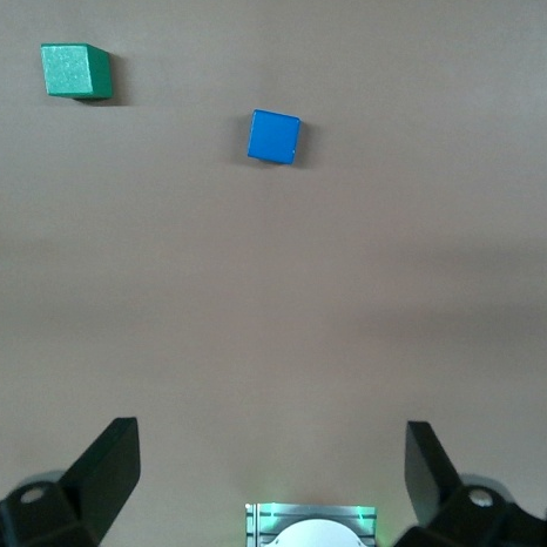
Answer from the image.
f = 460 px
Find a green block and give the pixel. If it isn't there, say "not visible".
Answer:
(75,72)
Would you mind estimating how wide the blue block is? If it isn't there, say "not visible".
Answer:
About 5.2 cm.
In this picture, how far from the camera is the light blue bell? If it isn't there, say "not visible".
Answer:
not visible
